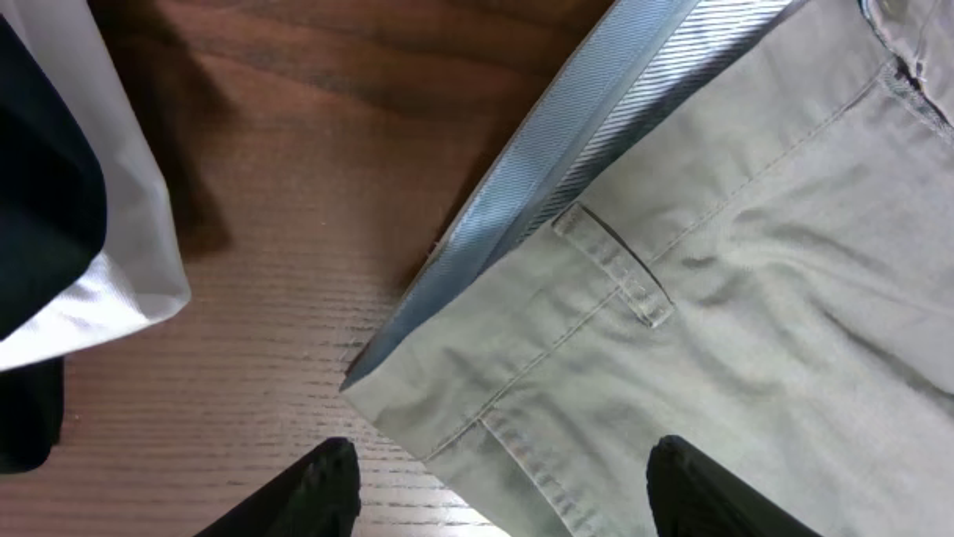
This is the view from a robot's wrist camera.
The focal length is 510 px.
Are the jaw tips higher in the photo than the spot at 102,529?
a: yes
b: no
a: yes

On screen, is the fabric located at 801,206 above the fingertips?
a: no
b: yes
b: yes

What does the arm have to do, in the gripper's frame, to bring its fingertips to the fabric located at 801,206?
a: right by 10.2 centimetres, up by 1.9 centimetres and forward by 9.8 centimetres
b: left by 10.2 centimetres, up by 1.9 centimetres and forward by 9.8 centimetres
a: right by 10.2 centimetres, up by 1.9 centimetres and forward by 9.8 centimetres

